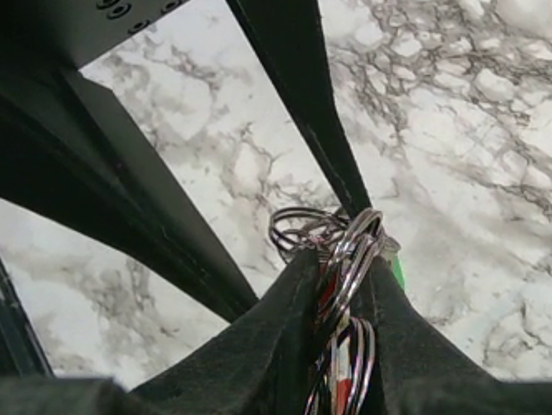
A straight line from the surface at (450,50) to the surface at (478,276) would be 21 cm long.
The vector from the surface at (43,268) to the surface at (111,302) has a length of 8 cm.
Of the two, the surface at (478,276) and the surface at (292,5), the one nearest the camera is the surface at (292,5).
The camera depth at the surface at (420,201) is 43 cm.
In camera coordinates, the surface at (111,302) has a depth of 48 cm.
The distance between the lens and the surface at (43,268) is 53 cm.
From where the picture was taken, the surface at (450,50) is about 51 cm away.
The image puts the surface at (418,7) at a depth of 55 cm.
